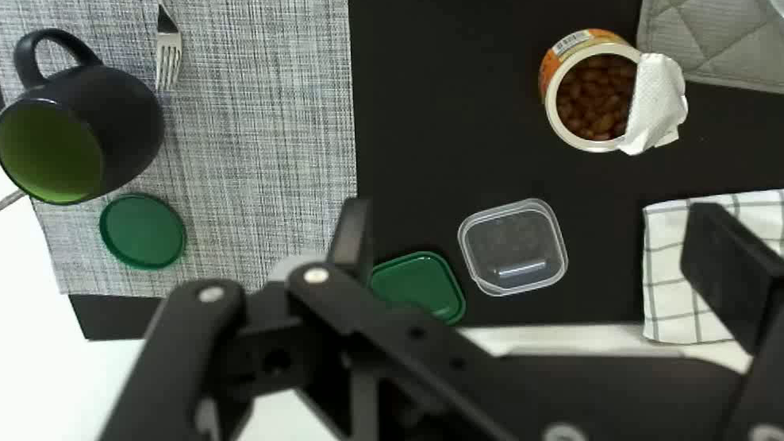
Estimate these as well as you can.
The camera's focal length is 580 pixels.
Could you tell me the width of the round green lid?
Maybe 8.7 centimeters.
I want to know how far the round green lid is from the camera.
About 59.3 centimeters.
